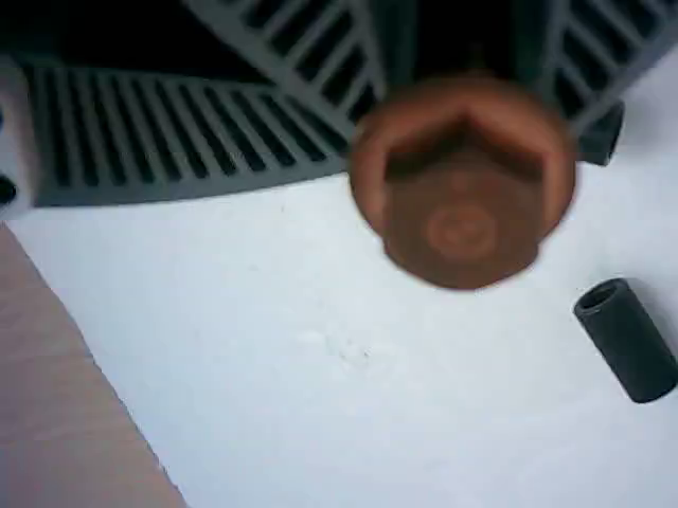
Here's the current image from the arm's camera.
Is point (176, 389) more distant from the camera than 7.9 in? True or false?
True
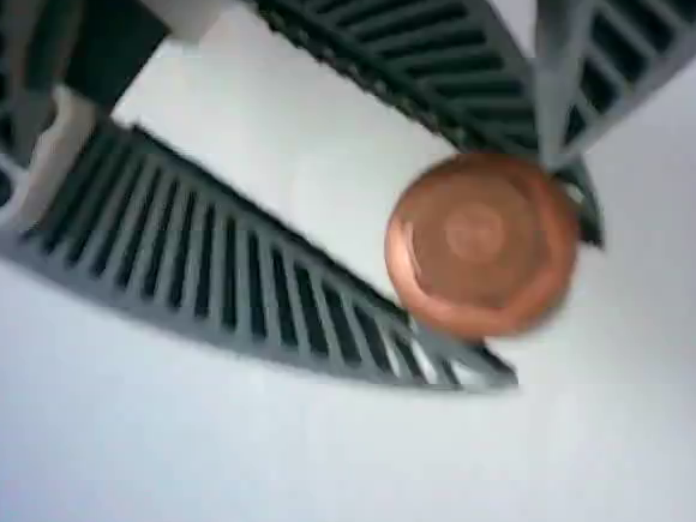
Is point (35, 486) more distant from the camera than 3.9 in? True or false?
True
